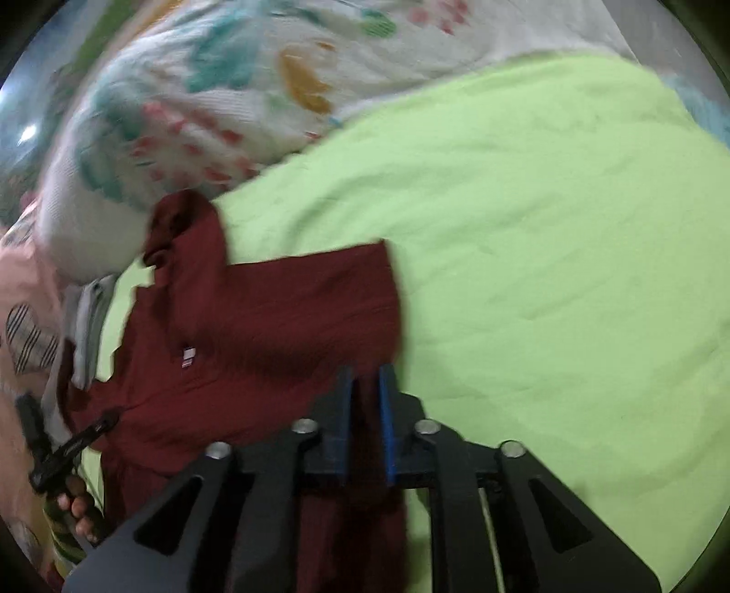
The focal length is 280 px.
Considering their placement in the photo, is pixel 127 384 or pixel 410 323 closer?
pixel 410 323

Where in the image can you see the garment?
(273, 319)

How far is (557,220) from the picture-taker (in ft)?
0.502

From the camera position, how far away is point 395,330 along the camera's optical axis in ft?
0.531

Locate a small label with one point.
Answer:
(187, 356)

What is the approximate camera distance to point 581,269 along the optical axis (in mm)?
129

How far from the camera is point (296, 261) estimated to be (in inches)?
8.99

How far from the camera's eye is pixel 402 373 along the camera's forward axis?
0.506 ft

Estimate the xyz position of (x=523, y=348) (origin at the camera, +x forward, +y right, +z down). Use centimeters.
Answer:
(12.7, 8.1, 2.4)

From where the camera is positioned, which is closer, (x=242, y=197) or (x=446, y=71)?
(x=446, y=71)

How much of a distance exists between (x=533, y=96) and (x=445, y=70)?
5.07 inches

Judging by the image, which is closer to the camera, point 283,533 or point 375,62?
point 283,533

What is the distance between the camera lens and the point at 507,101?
9.12 inches

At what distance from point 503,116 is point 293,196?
0.254 metres

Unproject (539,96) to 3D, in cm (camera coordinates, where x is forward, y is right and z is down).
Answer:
(21.9, 20.6, -24.5)

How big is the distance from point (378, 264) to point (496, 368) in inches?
4.14

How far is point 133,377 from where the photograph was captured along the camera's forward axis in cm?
26.8

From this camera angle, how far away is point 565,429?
96mm

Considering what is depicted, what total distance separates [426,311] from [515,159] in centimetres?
16.0
